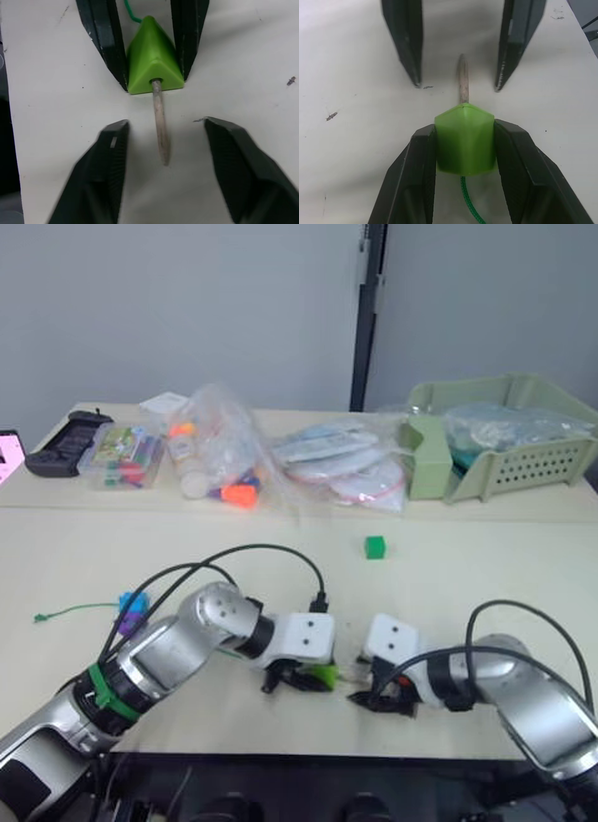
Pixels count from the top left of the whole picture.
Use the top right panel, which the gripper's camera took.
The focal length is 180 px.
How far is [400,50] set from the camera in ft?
0.301

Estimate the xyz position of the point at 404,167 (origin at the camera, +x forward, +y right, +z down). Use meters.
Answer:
(0.062, -0.015, 0.019)

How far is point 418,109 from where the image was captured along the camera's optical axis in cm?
10.6

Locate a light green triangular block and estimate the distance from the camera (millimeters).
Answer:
(465, 145), 79 millimeters

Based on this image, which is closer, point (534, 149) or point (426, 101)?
point (534, 149)

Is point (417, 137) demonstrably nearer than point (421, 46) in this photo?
Yes

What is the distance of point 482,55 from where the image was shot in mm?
113

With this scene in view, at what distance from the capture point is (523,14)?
3.11 inches

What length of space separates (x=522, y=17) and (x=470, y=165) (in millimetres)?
68

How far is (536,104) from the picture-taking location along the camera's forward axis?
10.0 cm

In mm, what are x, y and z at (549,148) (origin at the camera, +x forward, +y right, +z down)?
(93, 52, 19)

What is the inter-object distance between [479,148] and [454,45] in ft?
0.225

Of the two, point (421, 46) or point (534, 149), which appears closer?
point (534, 149)

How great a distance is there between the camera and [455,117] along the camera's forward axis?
0.083 metres

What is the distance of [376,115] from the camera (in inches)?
4.20

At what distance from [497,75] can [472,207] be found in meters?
0.068

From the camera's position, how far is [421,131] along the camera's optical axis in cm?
8.4

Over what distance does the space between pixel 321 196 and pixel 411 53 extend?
0.289 feet
